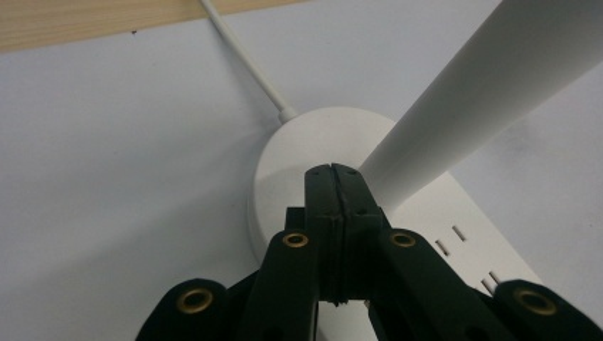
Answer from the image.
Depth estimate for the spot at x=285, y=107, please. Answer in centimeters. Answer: 16.6 centimeters
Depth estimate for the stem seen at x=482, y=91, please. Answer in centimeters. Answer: 6.8 centimeters
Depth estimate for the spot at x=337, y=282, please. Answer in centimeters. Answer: 7.8 centimeters
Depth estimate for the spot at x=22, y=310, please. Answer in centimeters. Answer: 11.7 centimeters
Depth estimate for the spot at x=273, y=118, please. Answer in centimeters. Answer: 18.2 centimeters
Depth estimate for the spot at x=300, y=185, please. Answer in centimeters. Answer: 13.2 centimeters
